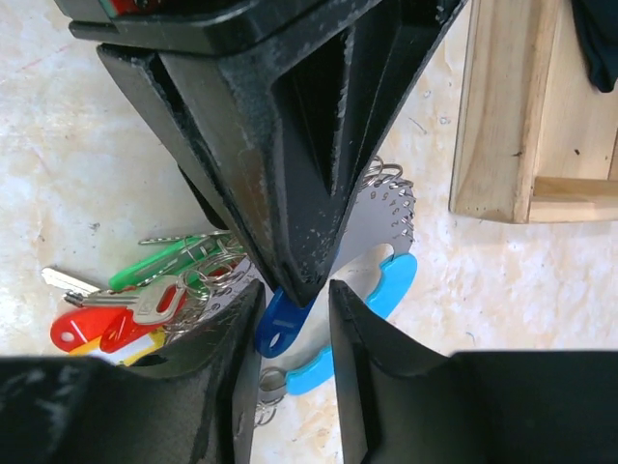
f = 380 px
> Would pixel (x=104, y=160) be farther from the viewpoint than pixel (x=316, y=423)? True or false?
false
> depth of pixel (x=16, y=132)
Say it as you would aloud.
sixteen centimetres
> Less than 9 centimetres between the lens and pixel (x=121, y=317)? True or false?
false
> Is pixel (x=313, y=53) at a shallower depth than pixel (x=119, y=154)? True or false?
true
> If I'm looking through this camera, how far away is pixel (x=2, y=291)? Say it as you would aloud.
sixteen centimetres
